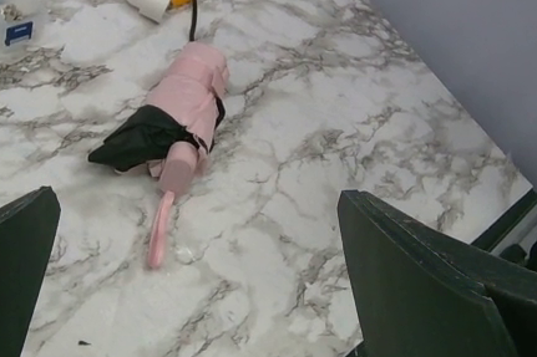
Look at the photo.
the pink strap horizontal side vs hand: Left
